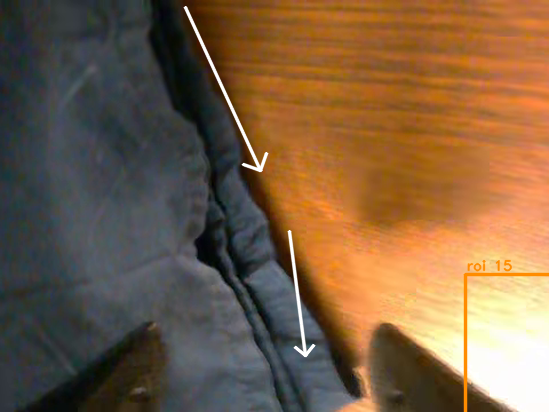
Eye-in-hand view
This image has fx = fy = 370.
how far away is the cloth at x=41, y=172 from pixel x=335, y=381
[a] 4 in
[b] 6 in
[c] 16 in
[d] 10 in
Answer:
b
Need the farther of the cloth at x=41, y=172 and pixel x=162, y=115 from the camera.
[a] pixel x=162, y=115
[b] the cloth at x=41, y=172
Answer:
b
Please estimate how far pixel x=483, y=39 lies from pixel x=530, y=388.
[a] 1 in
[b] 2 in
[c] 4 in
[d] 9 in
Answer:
c
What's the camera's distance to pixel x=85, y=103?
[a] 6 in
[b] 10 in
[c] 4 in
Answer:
a
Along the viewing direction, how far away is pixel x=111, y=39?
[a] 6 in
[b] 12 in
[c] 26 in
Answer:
a
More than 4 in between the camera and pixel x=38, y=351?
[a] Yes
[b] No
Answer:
a
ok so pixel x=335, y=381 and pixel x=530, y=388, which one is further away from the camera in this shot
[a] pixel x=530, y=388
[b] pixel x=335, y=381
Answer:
b
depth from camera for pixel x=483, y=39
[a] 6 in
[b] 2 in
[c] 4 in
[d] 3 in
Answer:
c
